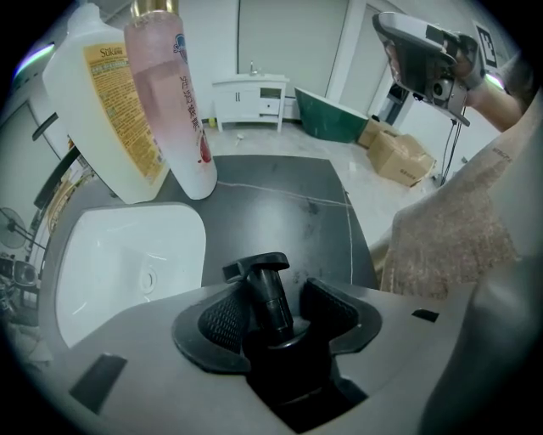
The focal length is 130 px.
how far apart the spot at pixel (215,134) and the black pump bottle at (267,289)
Answer:
approximately 230.7 cm
Find the depth of the spot at pixel (179,223).
Answer:
approximately 13.6 cm
Depth comparison between the spot at pixel (207,247) and the spot at pixel (232,285): which is farther?
Answer:
the spot at pixel (207,247)
What's the distance from my viewpoint to the black pump bottle at (267,289)?
Answer:
approximately 9.5 cm
